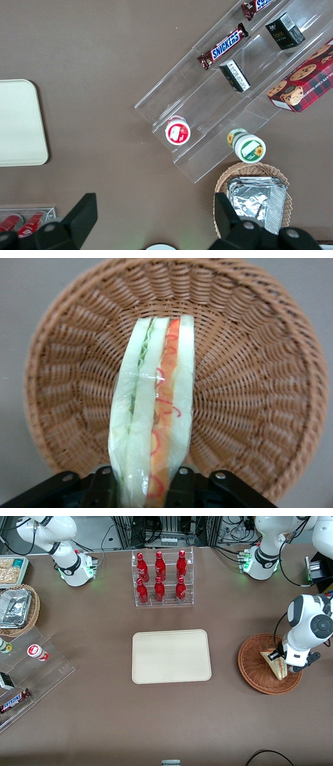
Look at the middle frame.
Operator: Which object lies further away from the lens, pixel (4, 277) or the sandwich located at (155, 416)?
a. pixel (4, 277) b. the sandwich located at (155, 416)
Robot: a
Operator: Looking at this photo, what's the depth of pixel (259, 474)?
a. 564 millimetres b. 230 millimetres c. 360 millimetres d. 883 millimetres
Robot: b
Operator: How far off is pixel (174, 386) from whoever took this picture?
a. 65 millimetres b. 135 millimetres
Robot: b
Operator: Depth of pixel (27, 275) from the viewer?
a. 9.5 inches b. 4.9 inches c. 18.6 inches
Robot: a
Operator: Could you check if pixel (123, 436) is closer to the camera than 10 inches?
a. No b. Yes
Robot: b
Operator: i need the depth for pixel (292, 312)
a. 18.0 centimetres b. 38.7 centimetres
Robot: a
